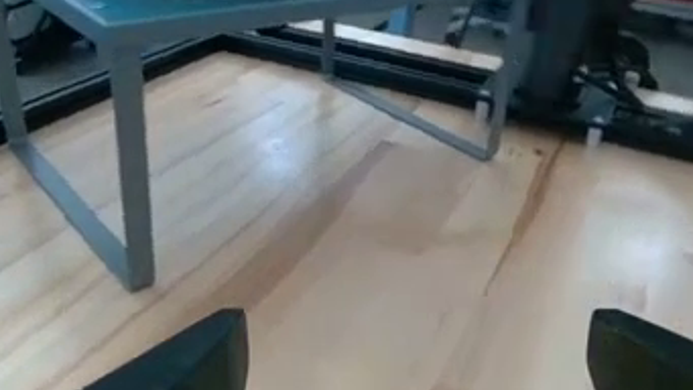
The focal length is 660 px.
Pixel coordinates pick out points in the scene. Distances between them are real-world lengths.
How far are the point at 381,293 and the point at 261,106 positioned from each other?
11.58 inches

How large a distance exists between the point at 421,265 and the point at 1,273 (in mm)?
253

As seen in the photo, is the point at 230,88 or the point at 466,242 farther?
the point at 230,88

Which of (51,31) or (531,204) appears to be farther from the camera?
(51,31)

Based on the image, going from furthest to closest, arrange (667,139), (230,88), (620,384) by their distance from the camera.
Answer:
(230,88) → (667,139) → (620,384)

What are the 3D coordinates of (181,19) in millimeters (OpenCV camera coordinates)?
(-79, -84, 323)

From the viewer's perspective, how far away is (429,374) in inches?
13.25

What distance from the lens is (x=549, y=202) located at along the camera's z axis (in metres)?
0.51

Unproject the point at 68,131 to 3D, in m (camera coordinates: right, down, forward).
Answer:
(-0.231, -0.053, 0.556)

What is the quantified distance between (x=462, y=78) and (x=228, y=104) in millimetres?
242

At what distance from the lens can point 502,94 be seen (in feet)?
1.78

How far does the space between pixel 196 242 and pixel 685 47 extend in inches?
148.37

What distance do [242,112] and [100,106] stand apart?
4.99 inches

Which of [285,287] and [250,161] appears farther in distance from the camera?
[250,161]

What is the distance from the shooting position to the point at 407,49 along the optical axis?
0.76 m

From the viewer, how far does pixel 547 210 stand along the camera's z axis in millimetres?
497

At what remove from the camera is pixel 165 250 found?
417 millimetres

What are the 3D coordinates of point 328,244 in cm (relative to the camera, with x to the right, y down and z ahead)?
(-1.2, 3.3, 43.5)

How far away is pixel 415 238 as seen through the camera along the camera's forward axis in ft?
1.48

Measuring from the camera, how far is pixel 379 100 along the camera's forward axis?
2.169 feet

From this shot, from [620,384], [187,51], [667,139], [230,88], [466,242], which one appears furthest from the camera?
[187,51]

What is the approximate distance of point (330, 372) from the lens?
333 millimetres
